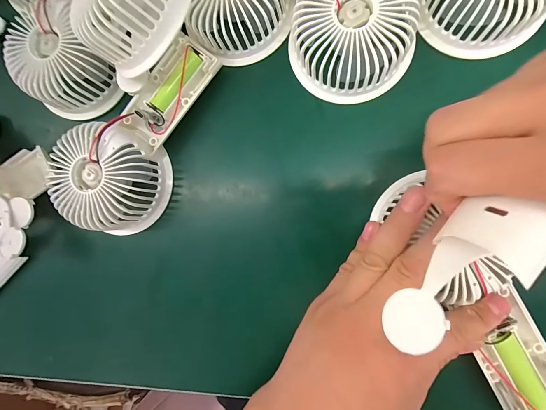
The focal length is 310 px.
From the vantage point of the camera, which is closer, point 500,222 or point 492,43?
point 500,222

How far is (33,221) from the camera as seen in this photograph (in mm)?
247

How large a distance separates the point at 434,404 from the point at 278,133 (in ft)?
0.844

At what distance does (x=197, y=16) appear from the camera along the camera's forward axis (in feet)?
0.687

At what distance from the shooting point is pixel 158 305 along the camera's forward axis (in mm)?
256

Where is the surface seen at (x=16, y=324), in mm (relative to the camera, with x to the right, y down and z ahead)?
(-217, 101, 259)

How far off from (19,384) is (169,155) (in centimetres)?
35.3

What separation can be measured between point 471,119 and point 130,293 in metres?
0.268

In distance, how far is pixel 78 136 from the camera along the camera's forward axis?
0.220 m

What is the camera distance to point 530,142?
0.105 metres

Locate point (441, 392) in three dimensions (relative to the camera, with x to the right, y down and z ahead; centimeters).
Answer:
(13.5, 15.0, 24.5)

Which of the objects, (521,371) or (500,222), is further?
(521,371)

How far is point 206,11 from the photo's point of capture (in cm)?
20.8

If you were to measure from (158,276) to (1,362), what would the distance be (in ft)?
0.454

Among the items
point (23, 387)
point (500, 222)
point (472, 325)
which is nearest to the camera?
point (500, 222)

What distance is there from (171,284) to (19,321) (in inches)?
5.23

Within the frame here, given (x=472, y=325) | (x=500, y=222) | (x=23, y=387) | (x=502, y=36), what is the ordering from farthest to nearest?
(x=23, y=387)
(x=502, y=36)
(x=472, y=325)
(x=500, y=222)

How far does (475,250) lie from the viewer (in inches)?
4.72

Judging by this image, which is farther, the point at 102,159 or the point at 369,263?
the point at 102,159

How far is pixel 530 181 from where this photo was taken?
104 mm

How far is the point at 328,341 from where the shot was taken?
0.179 metres

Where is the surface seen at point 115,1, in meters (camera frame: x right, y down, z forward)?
(-0.102, -0.132, 0.198)

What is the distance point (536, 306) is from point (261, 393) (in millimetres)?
441
